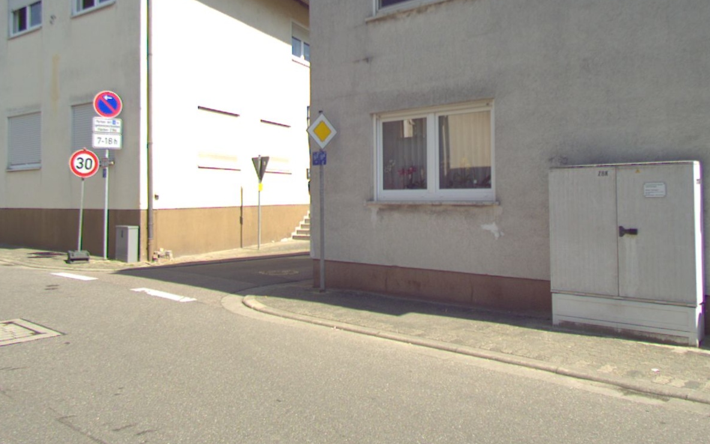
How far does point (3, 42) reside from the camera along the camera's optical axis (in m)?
17.2

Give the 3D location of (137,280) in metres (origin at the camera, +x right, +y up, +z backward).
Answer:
(-3.80, -0.97, -10.58)

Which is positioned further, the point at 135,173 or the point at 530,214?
the point at 135,173

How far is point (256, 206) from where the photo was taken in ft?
58.7

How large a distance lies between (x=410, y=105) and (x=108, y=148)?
27.0 ft

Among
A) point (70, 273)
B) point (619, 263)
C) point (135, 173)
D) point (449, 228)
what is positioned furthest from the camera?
point (135, 173)

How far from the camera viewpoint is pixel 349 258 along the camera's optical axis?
918cm

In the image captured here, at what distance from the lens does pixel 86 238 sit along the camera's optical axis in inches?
584

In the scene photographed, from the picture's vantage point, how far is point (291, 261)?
14451 mm

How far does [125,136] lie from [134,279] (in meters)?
4.30

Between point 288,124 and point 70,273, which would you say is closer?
point 70,273

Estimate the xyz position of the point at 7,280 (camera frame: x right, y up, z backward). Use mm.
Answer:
(-6032, -976, -10558)

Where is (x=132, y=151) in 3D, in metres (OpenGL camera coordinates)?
(-5.03, 1.57, -13.51)

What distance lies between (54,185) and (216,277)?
282 inches

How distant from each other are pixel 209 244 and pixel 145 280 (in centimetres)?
506

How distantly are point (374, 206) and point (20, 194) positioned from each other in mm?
12409

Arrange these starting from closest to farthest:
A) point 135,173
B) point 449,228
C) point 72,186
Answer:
point 449,228
point 135,173
point 72,186

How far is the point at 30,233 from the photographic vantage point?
1640 centimetres

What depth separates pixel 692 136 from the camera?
5961 mm

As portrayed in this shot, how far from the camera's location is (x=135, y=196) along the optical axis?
1352cm

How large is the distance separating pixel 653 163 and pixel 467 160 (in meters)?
2.67

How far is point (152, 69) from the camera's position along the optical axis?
13629 mm

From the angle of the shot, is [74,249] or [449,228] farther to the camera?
[74,249]
